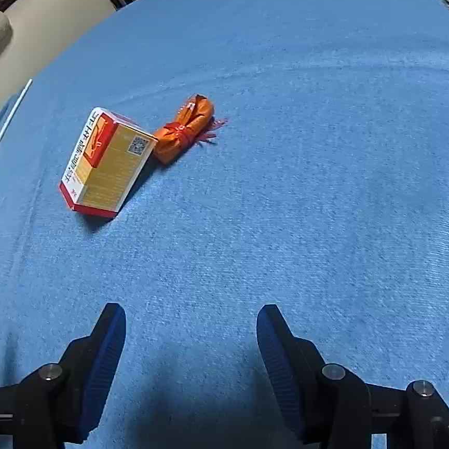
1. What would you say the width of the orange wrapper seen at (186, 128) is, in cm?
3 centimetres
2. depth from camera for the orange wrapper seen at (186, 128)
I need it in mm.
267 millimetres
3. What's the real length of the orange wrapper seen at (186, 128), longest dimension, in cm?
7 centimetres
